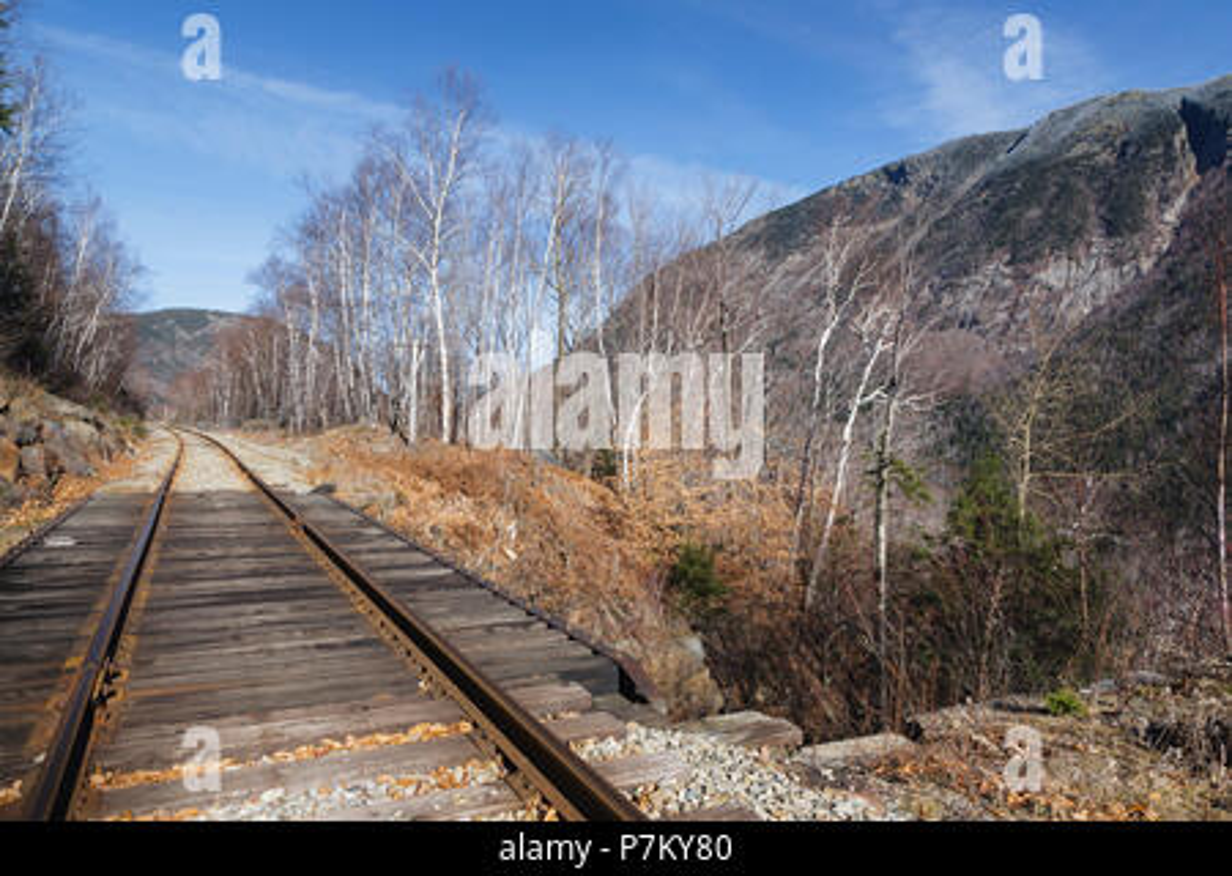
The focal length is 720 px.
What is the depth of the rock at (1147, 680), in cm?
585.9
